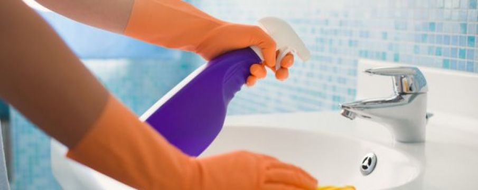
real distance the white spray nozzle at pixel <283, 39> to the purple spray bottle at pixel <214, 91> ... 0.17 m
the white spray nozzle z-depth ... 1.52 m
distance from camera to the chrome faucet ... 1.54 m
